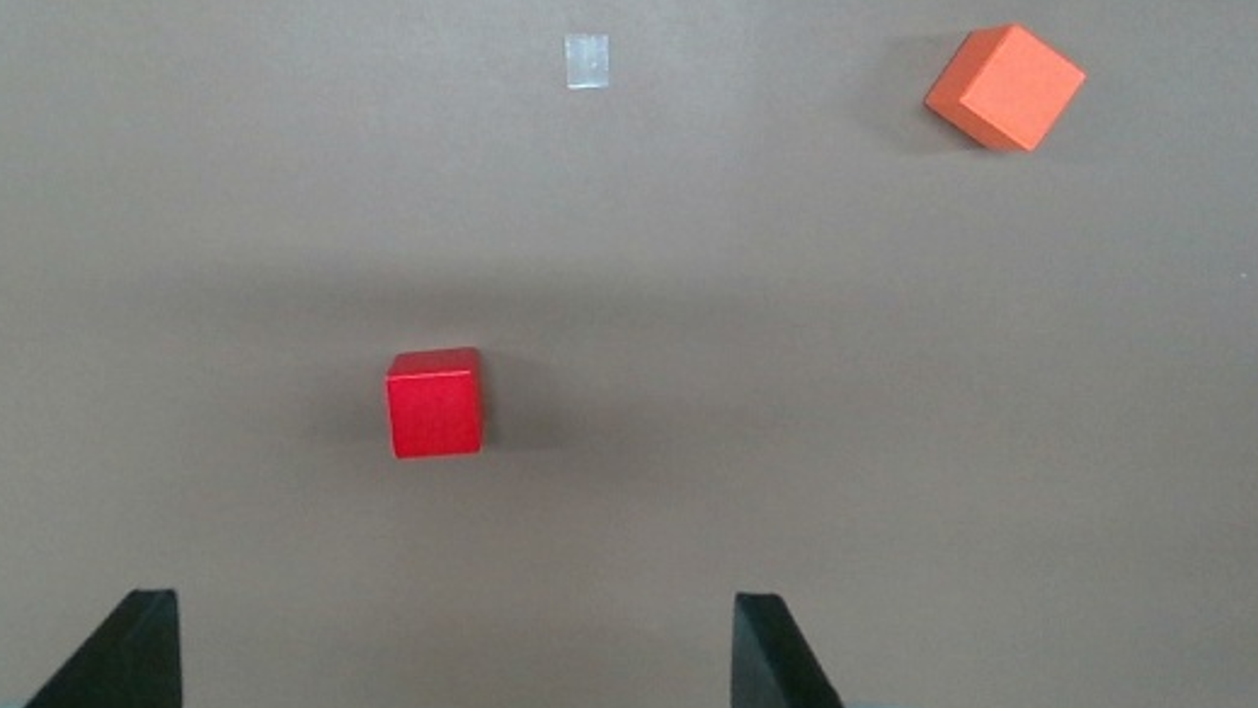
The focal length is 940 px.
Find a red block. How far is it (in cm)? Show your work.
Pixel: (432, 384)
Edge pixels: (431, 353), (436, 454)
Size in the image = √((436 - 431)² + (454 - 353)²) = 101 px
Actual size ≈ 5.8 cm
Distance from the camera = focal length × actual size / size in the image = 940 × 5.8 / 101 = 54.0 cm
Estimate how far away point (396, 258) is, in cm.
56.0
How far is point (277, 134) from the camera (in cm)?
54.9
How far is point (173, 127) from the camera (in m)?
0.548
